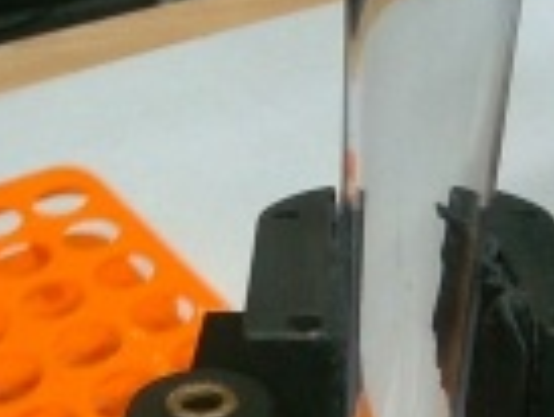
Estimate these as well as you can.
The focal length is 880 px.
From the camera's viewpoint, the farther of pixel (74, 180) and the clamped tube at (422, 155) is pixel (74, 180).
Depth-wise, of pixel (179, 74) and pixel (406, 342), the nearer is pixel (406, 342).
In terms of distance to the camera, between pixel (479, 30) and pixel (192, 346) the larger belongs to pixel (192, 346).
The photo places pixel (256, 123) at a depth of 43.2 cm.
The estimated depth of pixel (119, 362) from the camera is 23.1 cm.
